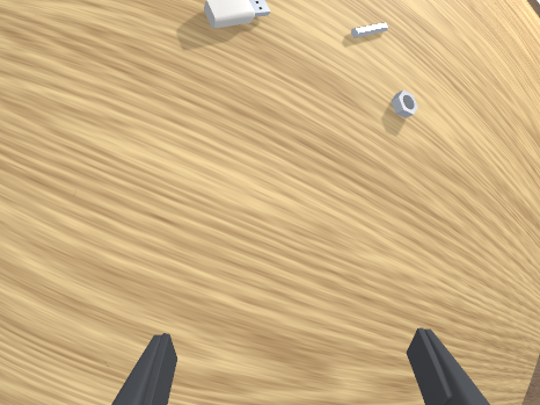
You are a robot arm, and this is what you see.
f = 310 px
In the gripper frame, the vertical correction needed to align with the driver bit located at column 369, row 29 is 11.1 cm up.
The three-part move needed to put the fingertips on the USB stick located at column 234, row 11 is 2.6 cm to the left, 11.4 cm up and 12.3 cm forward.
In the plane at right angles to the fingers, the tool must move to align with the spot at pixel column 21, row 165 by 13.0 cm to the left and 5.0 cm up.
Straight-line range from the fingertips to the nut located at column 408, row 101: 18.2 cm.
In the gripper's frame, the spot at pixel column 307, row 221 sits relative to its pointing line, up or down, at 0.1 cm up.
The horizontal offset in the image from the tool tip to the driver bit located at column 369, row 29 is 6.3 cm to the right.
